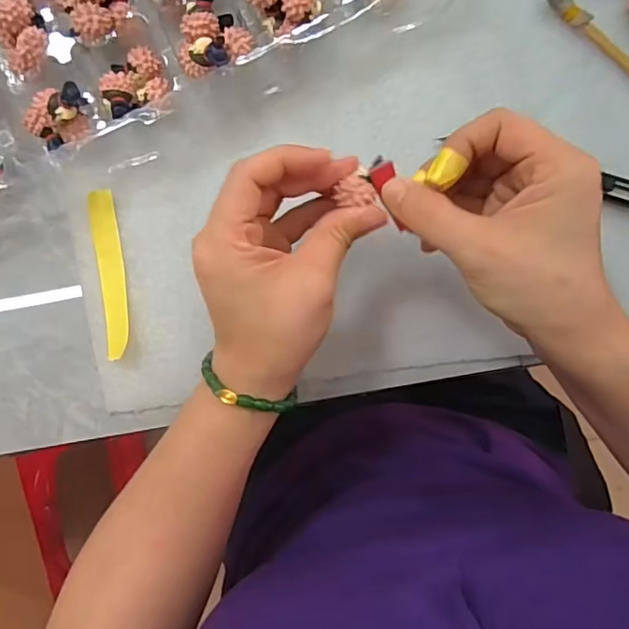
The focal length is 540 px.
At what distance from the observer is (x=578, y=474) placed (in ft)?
1.401

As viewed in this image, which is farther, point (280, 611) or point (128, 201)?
point (128, 201)

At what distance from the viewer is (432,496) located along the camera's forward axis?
12.70 inches

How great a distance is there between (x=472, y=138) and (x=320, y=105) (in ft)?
0.426

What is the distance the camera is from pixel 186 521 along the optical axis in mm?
263

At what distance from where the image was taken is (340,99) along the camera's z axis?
1.080 ft

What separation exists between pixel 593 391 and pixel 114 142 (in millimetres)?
291

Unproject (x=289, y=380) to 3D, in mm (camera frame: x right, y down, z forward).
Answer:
(-13, 30, 257)

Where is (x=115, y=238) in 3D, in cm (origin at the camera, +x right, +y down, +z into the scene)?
(-12.4, -4.8, 32.0)

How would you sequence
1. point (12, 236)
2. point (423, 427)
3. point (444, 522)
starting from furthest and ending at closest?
point (423, 427)
point (12, 236)
point (444, 522)

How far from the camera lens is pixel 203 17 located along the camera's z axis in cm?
28.2

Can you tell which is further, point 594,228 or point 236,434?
point 236,434

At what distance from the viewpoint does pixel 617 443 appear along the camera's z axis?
27.6cm

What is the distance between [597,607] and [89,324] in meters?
0.280

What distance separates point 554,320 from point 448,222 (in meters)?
0.058

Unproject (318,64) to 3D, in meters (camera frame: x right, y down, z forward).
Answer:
(0.001, -0.158, 0.327)

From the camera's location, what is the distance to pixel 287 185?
243mm

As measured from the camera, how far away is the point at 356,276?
13.06 inches

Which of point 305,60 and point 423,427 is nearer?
point 305,60

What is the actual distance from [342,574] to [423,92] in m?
0.275

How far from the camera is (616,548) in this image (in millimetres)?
227

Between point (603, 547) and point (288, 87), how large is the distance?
0.286m

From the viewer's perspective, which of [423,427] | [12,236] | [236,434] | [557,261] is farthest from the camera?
[423,427]
